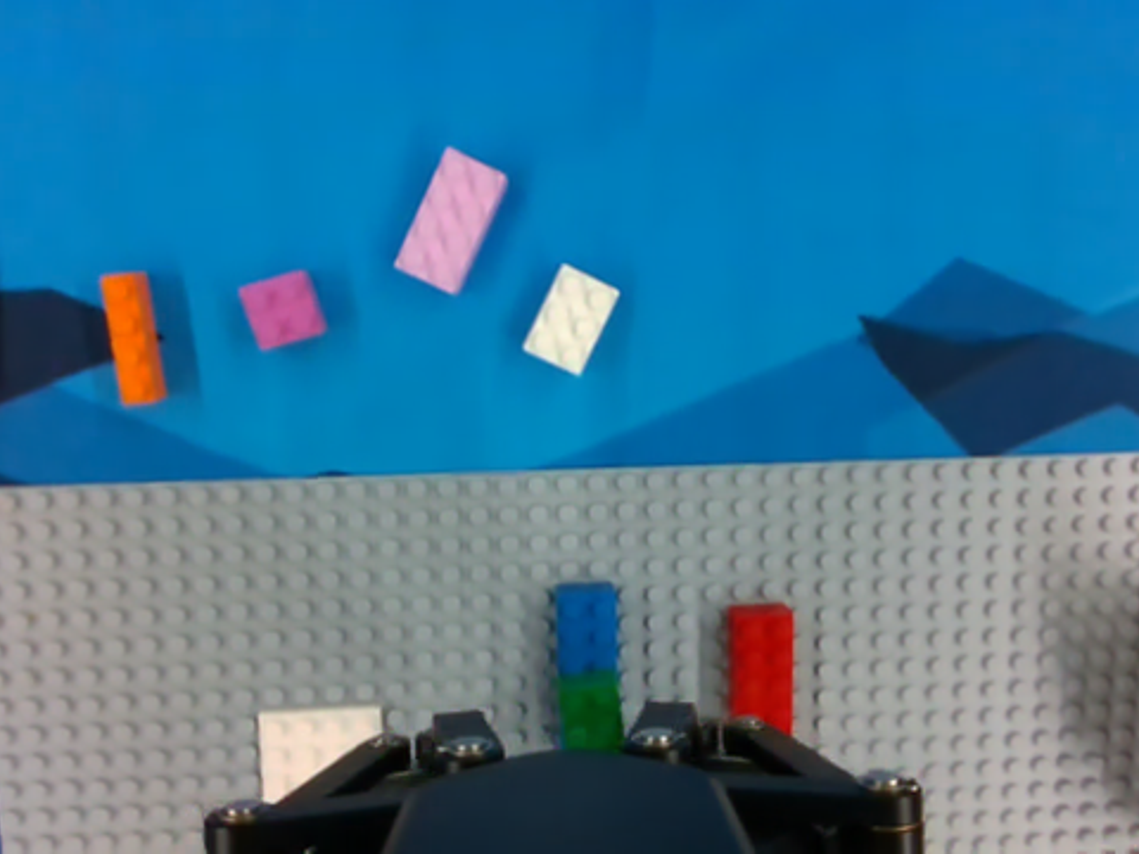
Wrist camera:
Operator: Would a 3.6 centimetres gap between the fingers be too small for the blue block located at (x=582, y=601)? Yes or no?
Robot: No.
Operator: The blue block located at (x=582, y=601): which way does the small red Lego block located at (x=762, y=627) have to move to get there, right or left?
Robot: Left.
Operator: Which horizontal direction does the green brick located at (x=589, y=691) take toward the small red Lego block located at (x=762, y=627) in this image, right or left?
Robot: Right.
